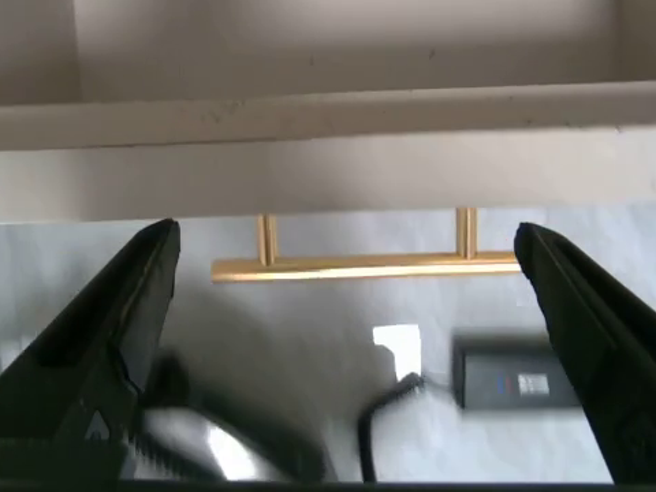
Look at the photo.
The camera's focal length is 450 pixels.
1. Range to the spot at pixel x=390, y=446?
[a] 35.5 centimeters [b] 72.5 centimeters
[b]
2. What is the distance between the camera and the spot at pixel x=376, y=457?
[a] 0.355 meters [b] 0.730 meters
[b]
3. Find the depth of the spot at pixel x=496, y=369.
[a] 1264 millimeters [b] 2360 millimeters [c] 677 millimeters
[c]
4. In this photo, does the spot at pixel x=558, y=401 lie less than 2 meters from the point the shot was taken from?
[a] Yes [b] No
[a]
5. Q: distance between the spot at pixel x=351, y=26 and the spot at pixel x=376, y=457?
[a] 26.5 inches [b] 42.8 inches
[a]
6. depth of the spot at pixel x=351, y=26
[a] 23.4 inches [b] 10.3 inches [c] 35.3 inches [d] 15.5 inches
[b]
